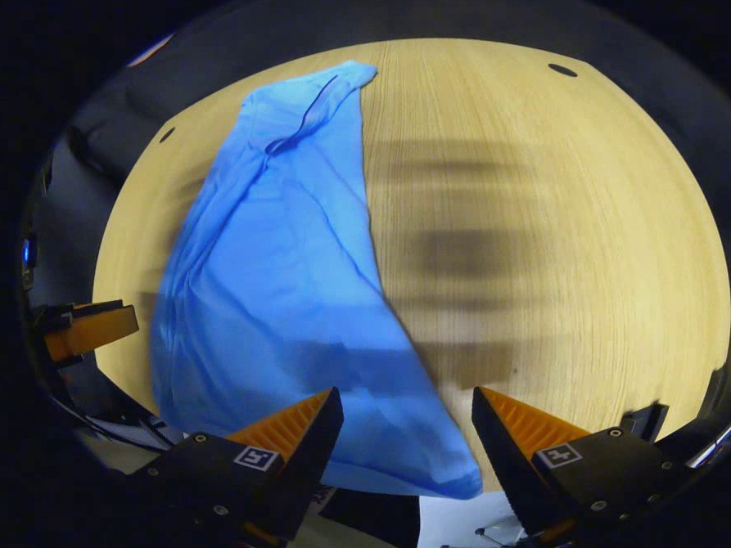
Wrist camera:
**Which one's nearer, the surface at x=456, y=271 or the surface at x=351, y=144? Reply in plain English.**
Looking at the surface at x=456, y=271 and the surface at x=351, y=144, the camera sits closer to the surface at x=456, y=271.

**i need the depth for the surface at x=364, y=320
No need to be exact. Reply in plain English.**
The surface at x=364, y=320 has a depth from the camera of 165 mm.

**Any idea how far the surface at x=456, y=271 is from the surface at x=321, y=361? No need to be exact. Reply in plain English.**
distance from the surface at x=456, y=271 to the surface at x=321, y=361 is roughly 113 mm

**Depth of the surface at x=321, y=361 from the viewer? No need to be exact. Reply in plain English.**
Along the camera's viewing axis, the surface at x=321, y=361 is 164 mm out.

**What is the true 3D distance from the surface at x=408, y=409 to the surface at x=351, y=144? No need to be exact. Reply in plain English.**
The estimated distance from the surface at x=351, y=144 to the surface at x=408, y=409 is 248 mm.

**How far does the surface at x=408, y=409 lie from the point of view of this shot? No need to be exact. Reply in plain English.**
Seen from the camera, the surface at x=408, y=409 lies at a depth of 143 mm.

